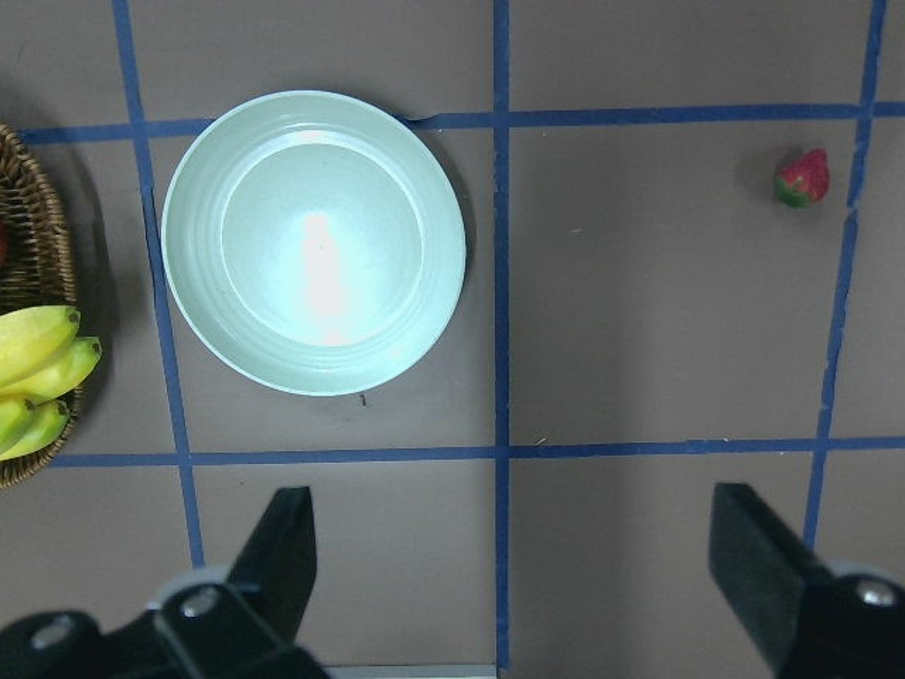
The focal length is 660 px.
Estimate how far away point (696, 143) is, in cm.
43.6
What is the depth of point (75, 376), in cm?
40.9
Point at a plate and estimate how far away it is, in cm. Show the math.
Pixel: (313, 234)
Endpoints: (161, 243), (464, 243)
Span in the image = 464 - 161 = 303 px
Physical span ≈ 19.6 cm
Distance from the camera = focal length × physical span / span in the image = 660 × 19.6 / 303 = 42.7 cm
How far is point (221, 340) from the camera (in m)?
0.447
